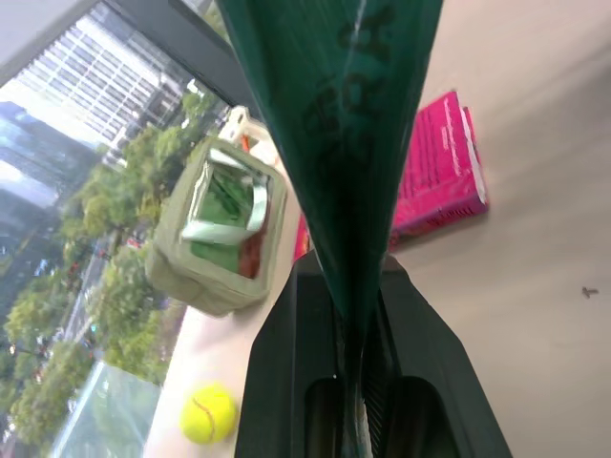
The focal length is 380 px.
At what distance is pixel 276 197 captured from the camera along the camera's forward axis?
604mm

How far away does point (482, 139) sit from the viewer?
14.24 inches

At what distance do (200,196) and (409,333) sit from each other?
48.6 centimetres

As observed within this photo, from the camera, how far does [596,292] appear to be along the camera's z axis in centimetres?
22.9

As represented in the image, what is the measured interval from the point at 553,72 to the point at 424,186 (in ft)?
0.514

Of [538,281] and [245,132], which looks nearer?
[538,281]

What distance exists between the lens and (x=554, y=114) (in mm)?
319

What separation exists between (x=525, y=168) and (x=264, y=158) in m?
0.482

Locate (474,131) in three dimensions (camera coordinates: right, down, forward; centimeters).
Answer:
(16.8, -9.9, 37.4)

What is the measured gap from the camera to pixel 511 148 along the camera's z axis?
0.333 metres

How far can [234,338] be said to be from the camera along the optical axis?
0.509 meters

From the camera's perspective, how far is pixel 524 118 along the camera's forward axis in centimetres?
33.9

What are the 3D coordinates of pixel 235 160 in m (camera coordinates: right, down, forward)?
(-0.106, -0.106, 0.571)

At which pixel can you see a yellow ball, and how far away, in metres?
[209,412], 0.396 metres

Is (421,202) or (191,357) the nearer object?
(421,202)

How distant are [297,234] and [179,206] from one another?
159mm

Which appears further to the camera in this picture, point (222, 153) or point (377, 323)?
point (222, 153)

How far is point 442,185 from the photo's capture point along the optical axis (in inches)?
13.38
